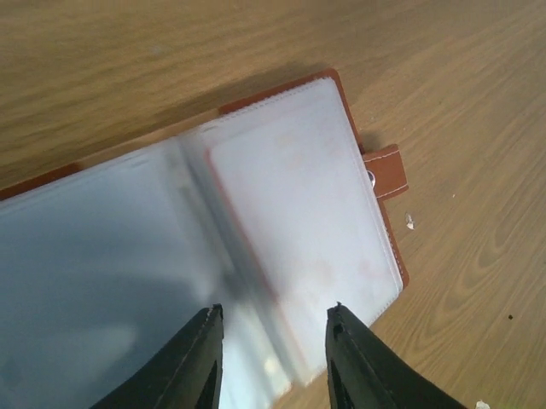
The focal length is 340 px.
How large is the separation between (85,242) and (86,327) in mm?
22

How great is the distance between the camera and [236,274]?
3.95 inches

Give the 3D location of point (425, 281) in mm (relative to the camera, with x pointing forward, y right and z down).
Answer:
(173, 80, 38)

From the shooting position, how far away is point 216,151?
0.10m

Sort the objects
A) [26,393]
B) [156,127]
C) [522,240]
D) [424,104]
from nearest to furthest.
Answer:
1. [26,393]
2. [156,127]
3. [424,104]
4. [522,240]

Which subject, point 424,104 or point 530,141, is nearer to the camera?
point 424,104

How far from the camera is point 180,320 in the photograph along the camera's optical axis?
9.6 cm

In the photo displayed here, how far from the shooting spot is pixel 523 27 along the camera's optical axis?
0.782 feet

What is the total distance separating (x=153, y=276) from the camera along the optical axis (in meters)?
0.09

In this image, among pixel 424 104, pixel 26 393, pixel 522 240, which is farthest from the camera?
pixel 522 240

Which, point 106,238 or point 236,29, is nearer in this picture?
point 106,238

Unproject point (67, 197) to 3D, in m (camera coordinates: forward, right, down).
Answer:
(0.087, -0.053, -0.003)

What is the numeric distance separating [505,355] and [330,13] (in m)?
0.23

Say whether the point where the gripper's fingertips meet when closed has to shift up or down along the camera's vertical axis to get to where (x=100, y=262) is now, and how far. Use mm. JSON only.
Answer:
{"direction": "up", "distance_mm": 19}

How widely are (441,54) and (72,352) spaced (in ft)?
0.70

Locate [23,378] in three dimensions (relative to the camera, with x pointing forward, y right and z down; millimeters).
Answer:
(81, -60, 42)

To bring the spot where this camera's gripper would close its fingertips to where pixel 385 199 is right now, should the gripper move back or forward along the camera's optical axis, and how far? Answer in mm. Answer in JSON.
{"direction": "forward", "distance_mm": 48}

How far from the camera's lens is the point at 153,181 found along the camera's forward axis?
0.10 m

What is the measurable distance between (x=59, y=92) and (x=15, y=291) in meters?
0.05

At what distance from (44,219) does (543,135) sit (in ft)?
1.06

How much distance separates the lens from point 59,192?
0.09 metres

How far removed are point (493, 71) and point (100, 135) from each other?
0.778 ft

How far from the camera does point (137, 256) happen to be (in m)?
0.09

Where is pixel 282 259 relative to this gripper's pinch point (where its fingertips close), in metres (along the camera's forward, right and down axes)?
(0.007, 0.003, -0.018)

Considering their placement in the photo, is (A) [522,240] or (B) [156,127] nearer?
(B) [156,127]

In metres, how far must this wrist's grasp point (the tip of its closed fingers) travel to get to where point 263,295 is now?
0.01

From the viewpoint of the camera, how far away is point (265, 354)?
0.11 meters
